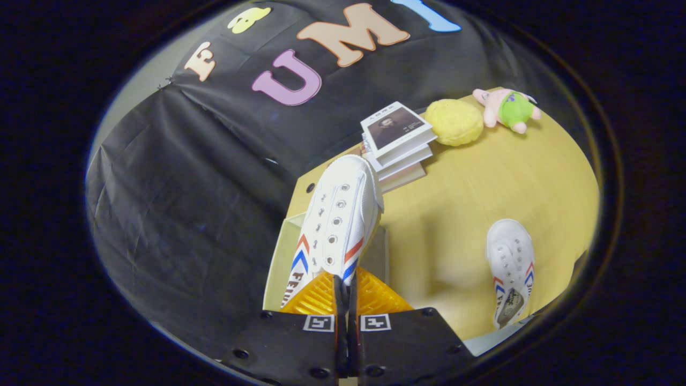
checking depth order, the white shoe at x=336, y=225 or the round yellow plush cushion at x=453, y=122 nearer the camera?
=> white shoe
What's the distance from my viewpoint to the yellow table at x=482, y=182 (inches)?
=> 12.1
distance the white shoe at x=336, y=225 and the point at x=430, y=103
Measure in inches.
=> 31.7
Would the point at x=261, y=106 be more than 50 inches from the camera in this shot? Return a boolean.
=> false
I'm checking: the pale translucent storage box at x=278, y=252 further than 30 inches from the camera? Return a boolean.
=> false
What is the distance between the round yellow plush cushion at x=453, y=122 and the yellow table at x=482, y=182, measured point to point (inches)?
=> 7.1
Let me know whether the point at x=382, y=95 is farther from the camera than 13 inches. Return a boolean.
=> true
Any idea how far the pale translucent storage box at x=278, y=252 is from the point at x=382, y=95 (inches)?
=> 31.3
